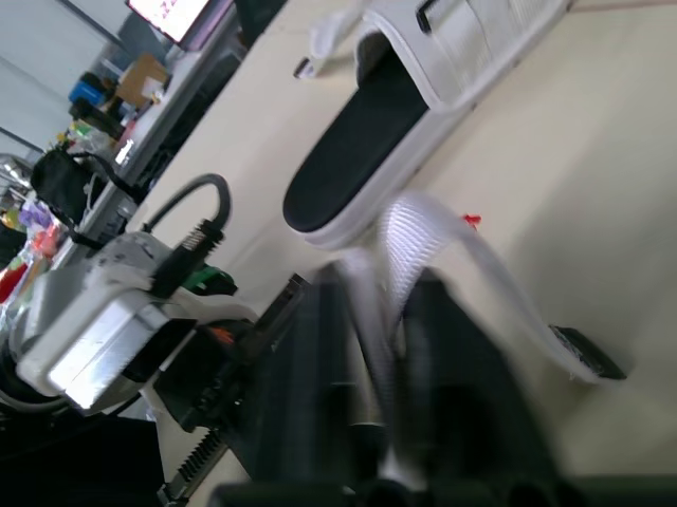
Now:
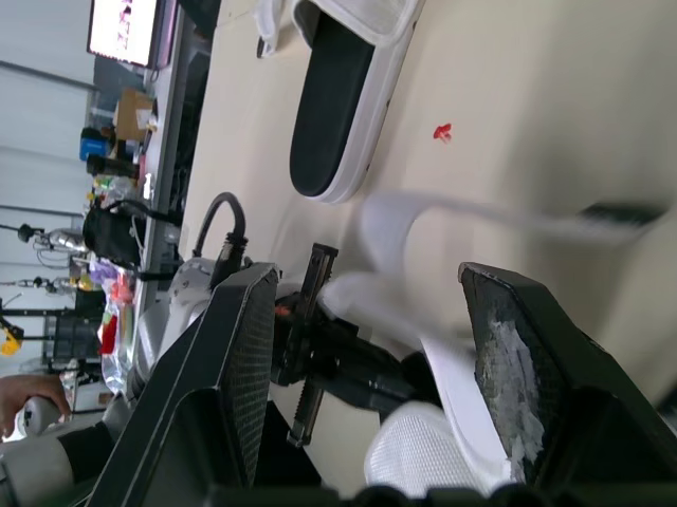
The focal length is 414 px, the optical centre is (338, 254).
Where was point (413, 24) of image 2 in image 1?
[472, 105]
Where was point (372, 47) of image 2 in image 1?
[426, 108]
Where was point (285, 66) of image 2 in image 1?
[319, 94]
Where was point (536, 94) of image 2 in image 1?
[589, 226]
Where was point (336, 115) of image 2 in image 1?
[360, 160]
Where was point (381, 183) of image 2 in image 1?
[378, 248]
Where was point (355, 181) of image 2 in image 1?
[351, 234]
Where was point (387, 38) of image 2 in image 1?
[444, 106]
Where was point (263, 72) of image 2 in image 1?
[294, 93]
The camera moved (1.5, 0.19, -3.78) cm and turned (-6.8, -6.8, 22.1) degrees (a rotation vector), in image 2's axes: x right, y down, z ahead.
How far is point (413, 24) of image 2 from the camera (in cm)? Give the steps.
In image 1: (472, 105)
Lens distortion: small
Without the rotation = (472, 105) rotated by (6.8, 6.8, -22.1) degrees = (453, -14)
Shift in x = 453 - 413 = 40 px
Pixels from centre = 453 - 338 = 115 px
Depth = (focal length * move right - pixels from centre * move ahead) / shift = (414 * 1.5 - 115 * (-3.78)) / 40 = (621 - (-434.7)) / 40 = 1055.7 / 40 = 26.4 cm
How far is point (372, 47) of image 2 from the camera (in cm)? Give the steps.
In image 1: (426, 108)
Lens distortion: small
Without the rotation = (426, 108) rotated by (6.8, 6.8, -22.1) degrees = (407, 12)
Shift in x = 407 - 372 = 35 px
Pixels from centre = 407 - 338 = 69 px
Depth = (focal length * move right - pixels from centre * move ahead) / shift = (414 * 1.5 - 69 * (-3.78)) / 35 = (621 - (-260.82)) / 35 = 881.82 / 35 = 25.2 cm
